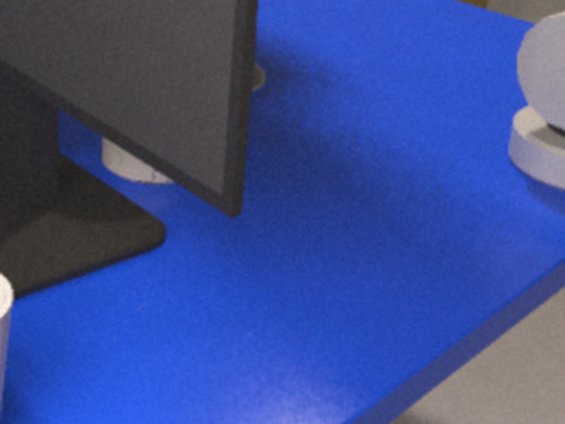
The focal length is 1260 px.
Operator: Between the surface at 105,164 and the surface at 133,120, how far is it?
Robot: That's roughly 252 millimeters.
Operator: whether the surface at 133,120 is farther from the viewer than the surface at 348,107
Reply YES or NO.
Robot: NO
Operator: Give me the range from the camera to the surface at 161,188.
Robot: Somewhere near 1008 millimeters.
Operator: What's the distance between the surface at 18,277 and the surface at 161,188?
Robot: Estimated: 187 millimeters.
